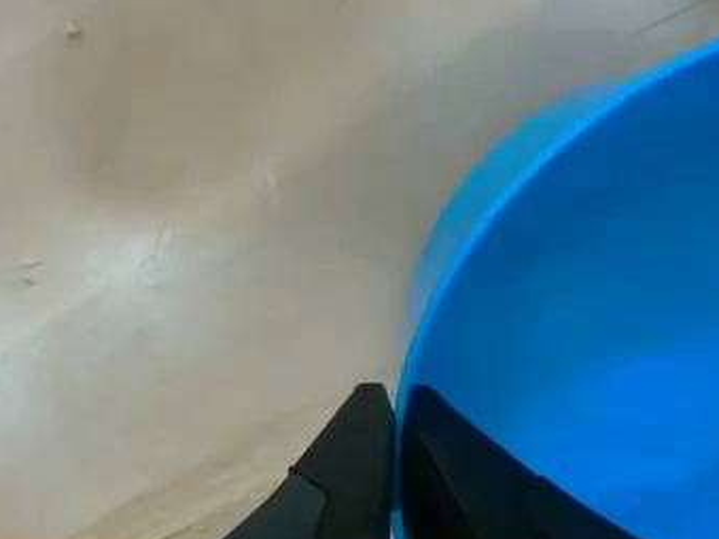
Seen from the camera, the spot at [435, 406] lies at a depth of 10 cm.
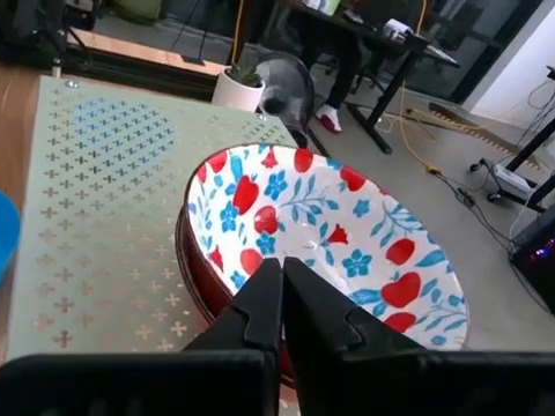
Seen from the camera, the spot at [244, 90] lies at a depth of 59 cm.
